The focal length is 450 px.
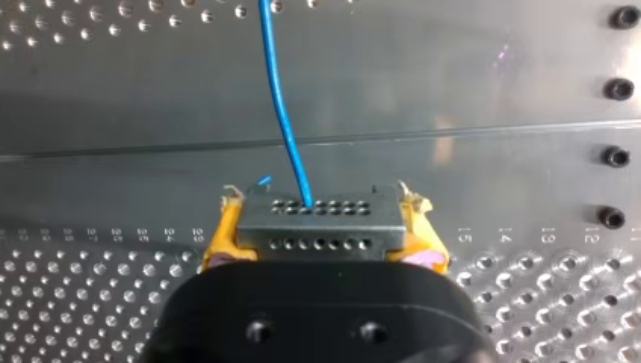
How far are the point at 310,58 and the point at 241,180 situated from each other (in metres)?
0.082

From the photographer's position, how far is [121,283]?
12.29 inches

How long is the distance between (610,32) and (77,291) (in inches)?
14.00

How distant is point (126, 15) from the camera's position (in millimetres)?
258

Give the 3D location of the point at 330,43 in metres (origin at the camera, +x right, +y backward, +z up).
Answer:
(0.006, -0.232, 0.074)

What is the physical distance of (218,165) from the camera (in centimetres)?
26.9

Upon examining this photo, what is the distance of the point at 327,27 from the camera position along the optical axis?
23.1 cm

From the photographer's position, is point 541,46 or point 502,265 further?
point 502,265

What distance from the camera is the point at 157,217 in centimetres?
29.0

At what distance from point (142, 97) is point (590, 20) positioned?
0.773 ft

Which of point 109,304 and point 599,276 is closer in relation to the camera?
point 599,276

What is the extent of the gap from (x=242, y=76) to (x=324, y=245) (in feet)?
0.523

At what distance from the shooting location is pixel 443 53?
0.220 metres

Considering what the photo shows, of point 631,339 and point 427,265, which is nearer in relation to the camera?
point 427,265

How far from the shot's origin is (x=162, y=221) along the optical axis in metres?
0.290

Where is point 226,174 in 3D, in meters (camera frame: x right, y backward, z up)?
(-0.055, -0.269, 0.007)

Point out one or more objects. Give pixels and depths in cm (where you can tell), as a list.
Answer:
- grey connector [318, 223]: 11.5 cm
- blue cable [280, 97]

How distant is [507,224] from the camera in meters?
0.234
